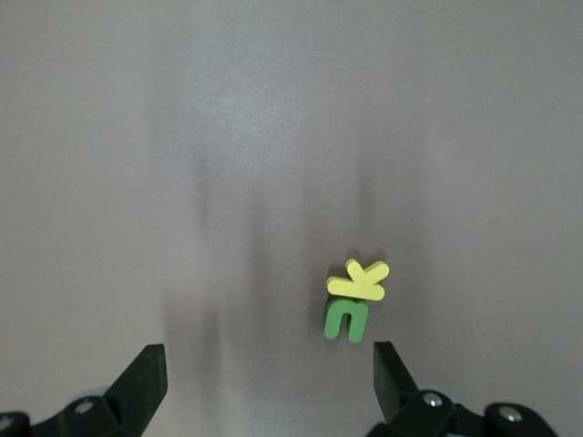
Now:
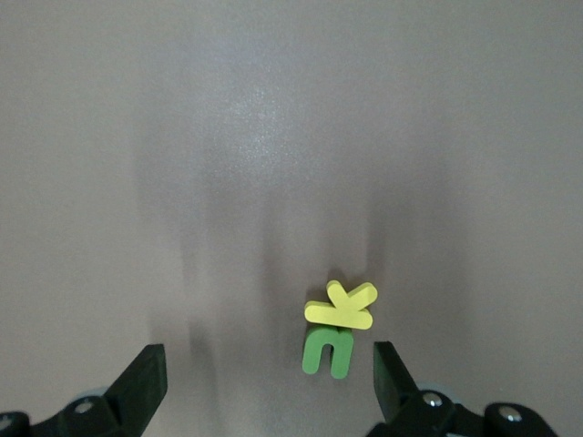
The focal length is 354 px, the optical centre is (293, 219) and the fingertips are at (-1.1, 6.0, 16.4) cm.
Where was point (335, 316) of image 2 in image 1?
[353, 289]
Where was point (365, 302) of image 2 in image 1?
[379, 277]
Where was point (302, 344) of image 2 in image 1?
[323, 314]
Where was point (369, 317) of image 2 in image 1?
[381, 290]
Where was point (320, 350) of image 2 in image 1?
[339, 318]
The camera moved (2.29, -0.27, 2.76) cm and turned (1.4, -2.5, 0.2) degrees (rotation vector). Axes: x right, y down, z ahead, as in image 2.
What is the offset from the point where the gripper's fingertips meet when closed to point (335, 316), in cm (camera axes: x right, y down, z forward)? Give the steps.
Match in image 1: (353, 289)
Lens distortion: small
Without the rotation = (353, 289) rotated by (-1.4, 2.5, -0.2) degrees = (370, 298)
Shift in x = 370 - 335 = 35 px
Pixels from centre = 370 - 293 = 77 px
Depth = (focal length * move right - pixels from centre * move ahead) / shift = (354 * 2.29 - 77 * 2.76) / 35 = (810.66 - 212.52) / 35 = 598.14 / 35 = 17.1 cm
Right of the camera = (x - centre x) * depth / focal length = (335 - 293) * 17.1 / 354 = 2.0 cm
Down from the camera = (y - centre y) * depth / focal length = (316 - 219) * 17.1 / 354 = 4.7 cm
Offset = (right, down, depth) - fingertips = (2.0, 4.7, 17.1) - (-1.1, 6.0, 16.4) = (3.1, -1.3, 0.7) cm
Would the fingertips close on that exact spot? maybe
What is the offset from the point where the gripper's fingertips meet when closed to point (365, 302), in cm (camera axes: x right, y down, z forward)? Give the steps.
Match in image 1: (379, 277)
Lens distortion: small
Without the rotation = (379, 277) rotated by (-1.4, 2.5, -0.2) degrees = (396, 286)
Shift in x = 396 - 365 = 31 px
Pixels from centre = 396 - 293 = 103 px
Depth = (focal length * move right - pixels from centre * move ahead) / shift = (354 * 2.29 - 103 * 2.76) / 31 = (810.66 - 284.28) / 31 = 526.38 / 31 = 17.0 cm
Right of the camera = (x - centre x) * depth / focal length = (365 - 293) * 17.0 / 354 = 3.5 cm
Down from the camera = (y - centre y) * depth / focal length = (302 - 219) * 17.0 / 354 = 4.0 cm
Offset = (right, down, depth) - fingertips = (3.5, 4.0, 17.0) - (-1.1, 6.0, 16.4) = (4.6, -2.0, 0.6) cm
Would the fingertips close on that exact spot? no
